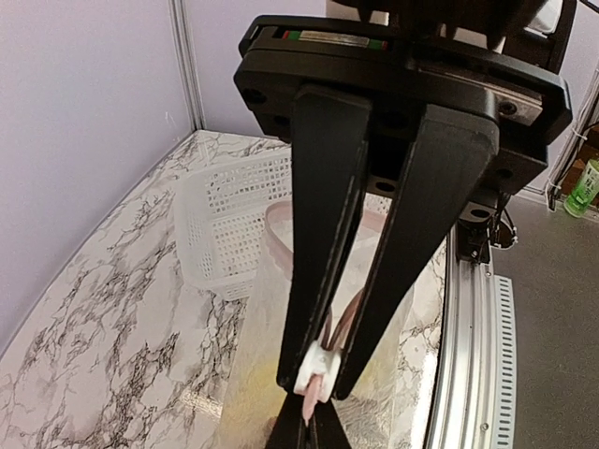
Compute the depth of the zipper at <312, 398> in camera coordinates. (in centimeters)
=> Roughly 7.5 cm
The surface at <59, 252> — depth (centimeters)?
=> Roughly 52.2 cm
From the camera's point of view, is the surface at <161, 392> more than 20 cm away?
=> Yes
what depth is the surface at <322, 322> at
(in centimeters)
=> Roughly 8.1 cm
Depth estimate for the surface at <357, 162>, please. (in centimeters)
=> Roughly 7.1 cm
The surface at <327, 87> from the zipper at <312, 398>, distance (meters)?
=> Roughly 0.079 m
